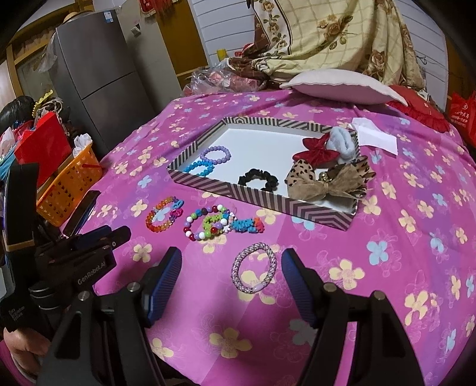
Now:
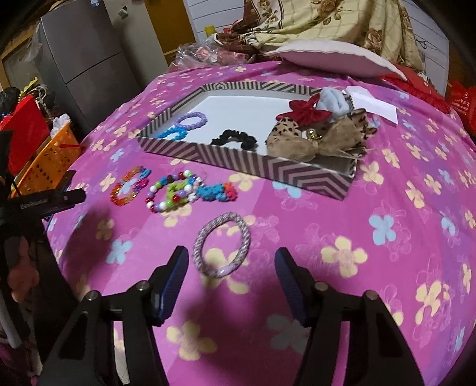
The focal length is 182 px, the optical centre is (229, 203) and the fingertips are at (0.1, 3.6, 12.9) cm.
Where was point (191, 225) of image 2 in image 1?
[228, 252]
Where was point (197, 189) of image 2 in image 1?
[232, 223]
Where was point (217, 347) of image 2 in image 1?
[252, 346]
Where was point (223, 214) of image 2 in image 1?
[255, 244]
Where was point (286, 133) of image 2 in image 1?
[303, 175]
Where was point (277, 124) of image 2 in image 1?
[294, 166]
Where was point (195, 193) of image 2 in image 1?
[229, 225]
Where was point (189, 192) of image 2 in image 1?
[224, 225]
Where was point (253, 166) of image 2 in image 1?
[277, 205]
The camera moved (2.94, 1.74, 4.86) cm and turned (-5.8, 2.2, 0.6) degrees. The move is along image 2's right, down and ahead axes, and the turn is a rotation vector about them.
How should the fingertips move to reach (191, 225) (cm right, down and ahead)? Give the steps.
In image 1: (228, 252)
Lens distortion: small
Corrected for the turn = (228, 252) rotated by (5.8, -2.2, -0.6) degrees = (222, 233)
Shift in x = 222 − 191 = 31 px
Pixels from centre = 222 − 229 = -7 px
Depth = (focal length × move right − pixels from centre × move ahead) / shift = (182 × 2.94 − (-7) × 4.86) / 31 = (535.08 − (-34.02)) / 31 = 569.1 / 31 = 18.4 cm
Right of the camera = (x − centre x) × depth / focal length = (191 − 229) × 18.4 / 182 = -3.8 cm
Down from the camera = (y − centre y) × depth / focal length = (225 − 203) × 18.4 / 182 = 2.2 cm
From the fingertips = (right, down, depth) − fingertips = (-3.8, 2.2, 18.4) − (0.1, 3.6, 12.9) = (-3.9, -1.4, 5.5) cm
Is that point where the fingertips would close? no
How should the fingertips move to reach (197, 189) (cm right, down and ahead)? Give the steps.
In image 1: (232, 223)
Lens distortion: small
Corrected for the turn = (232, 223) rotated by (5.8, -2.2, -0.6) degrees = (225, 204)
Shift in x = 225 − 197 = 28 px
Pixels from centre = 225 − 229 = -4 px
Depth = (focal length × move right − pixels from centre × move ahead) / shift = (182 × 2.94 − (-4) × 4.86) / 28 = (535.08 − (-19.44)) / 28 = 554.52 / 28 = 19.8 cm
Right of the camera = (x − centre x) × depth / focal length = (197 − 229) × 19.8 / 182 = -3.5 cm
Down from the camera = (y − centre y) × depth / focal length = (189 − 203) × 19.8 / 182 = -1.5 cm
From the fingertips = (right, down, depth) − fingertips = (-3.5, -1.5, 19.8) − (0.1, 3.6, 12.9) = (-3.6, -5.1, 6.9) cm
Is that point where the fingertips would close? no
